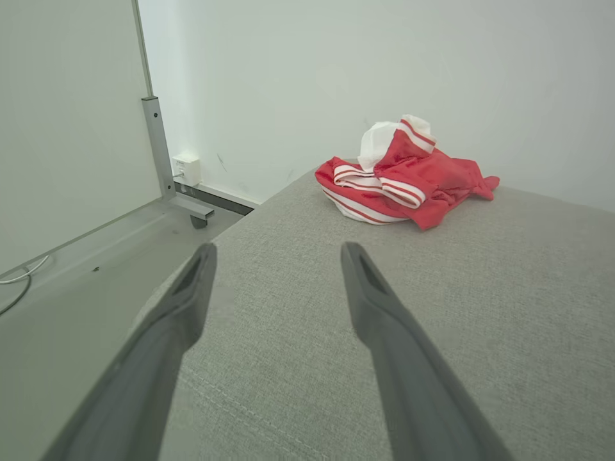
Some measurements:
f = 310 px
Operator: Which is nearer to the camera, would you say: point (x=562, y=32) or point (x=578, y=257)?
Robot: Point (x=578, y=257)
Operator: Would you say point (x=330, y=246) or point (x=324, y=287) is farther from the camera?
Robot: Point (x=330, y=246)
Operator: Where along the depth axis is point (x=565, y=19), counting from the camera?
Robot: Around 52.3 centimetres
